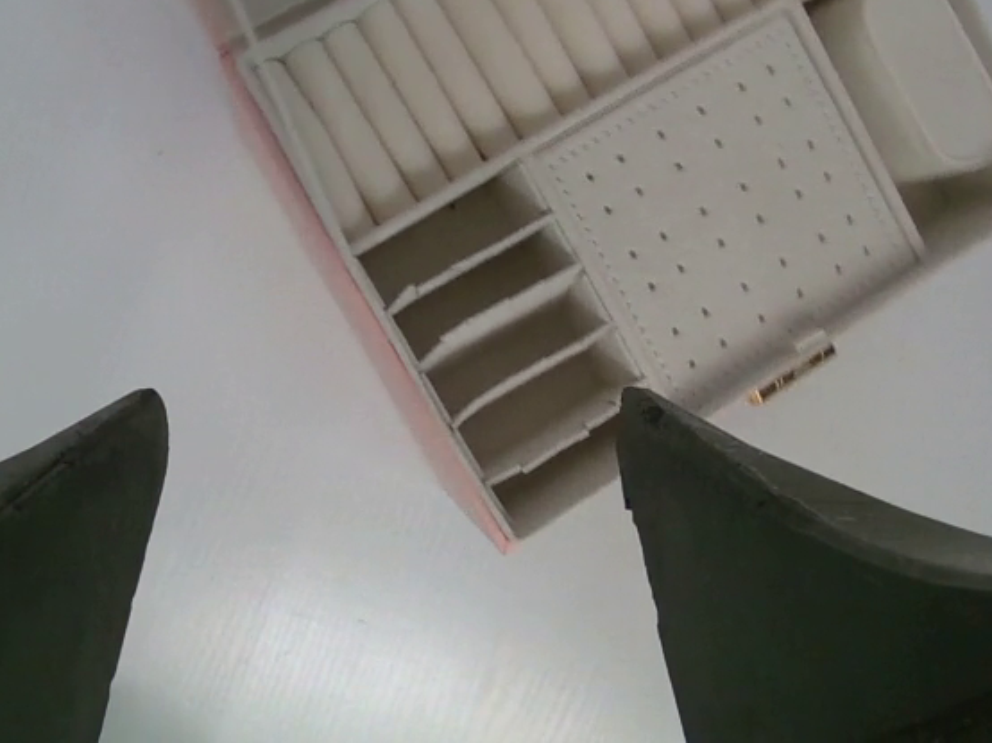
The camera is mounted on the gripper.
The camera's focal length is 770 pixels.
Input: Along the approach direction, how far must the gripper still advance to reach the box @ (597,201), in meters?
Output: 0.100 m
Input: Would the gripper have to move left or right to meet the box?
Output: right
